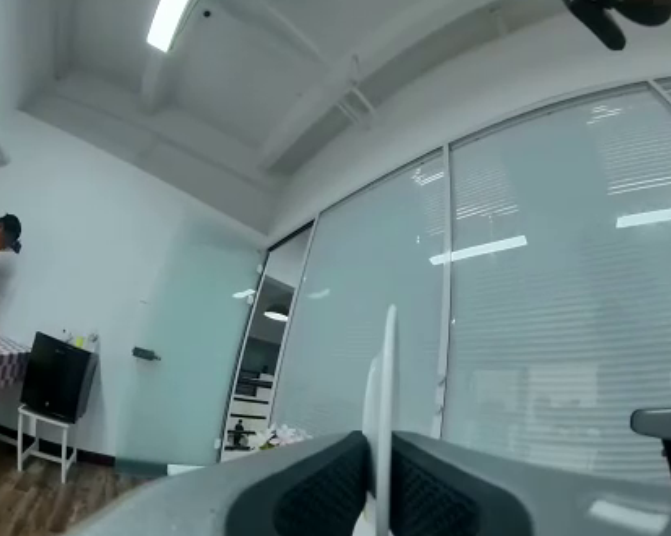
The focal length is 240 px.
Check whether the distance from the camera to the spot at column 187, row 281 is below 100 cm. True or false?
false
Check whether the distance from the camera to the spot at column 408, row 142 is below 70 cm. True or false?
false
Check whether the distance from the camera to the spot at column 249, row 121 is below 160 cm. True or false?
false
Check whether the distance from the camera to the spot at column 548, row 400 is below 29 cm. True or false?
false
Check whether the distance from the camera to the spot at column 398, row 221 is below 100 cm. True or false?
false
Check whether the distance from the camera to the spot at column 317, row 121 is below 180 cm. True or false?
false
